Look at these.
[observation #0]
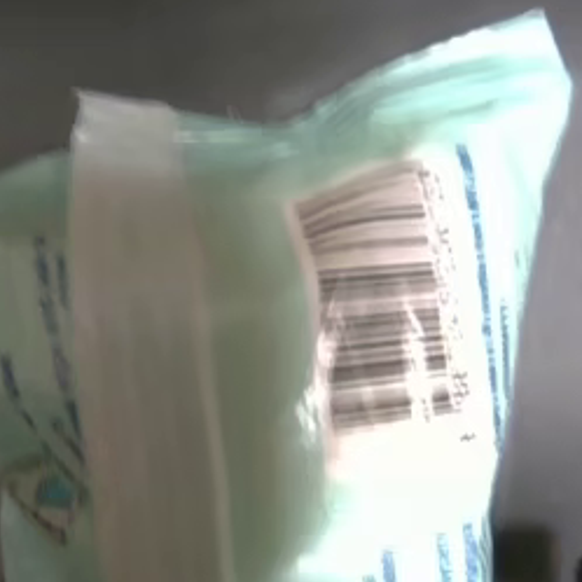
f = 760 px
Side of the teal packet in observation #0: left.
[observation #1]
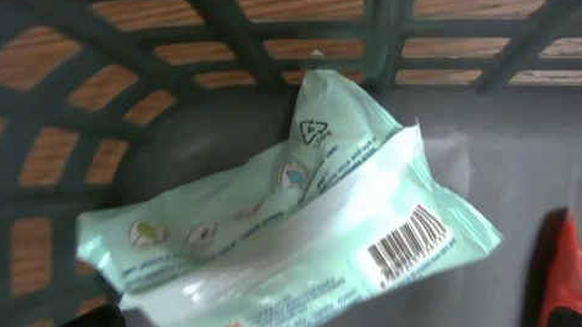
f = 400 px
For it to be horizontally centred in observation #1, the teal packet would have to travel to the right.
